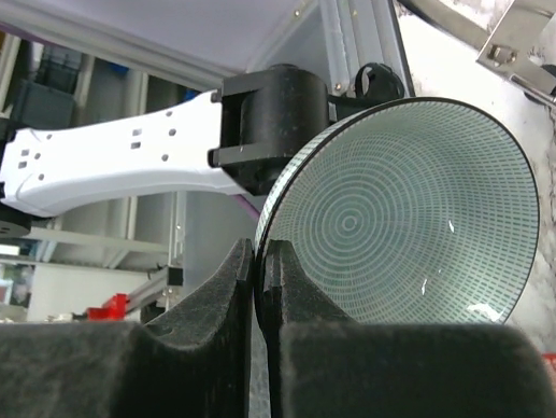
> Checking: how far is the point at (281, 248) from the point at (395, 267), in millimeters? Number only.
68
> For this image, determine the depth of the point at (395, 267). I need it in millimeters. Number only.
177
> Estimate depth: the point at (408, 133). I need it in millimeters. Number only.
152
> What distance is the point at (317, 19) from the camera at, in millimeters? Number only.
494
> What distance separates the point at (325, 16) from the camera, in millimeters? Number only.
477
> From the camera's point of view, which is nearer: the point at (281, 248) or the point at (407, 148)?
point at (281, 248)
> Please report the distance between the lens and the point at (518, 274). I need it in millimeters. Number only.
158
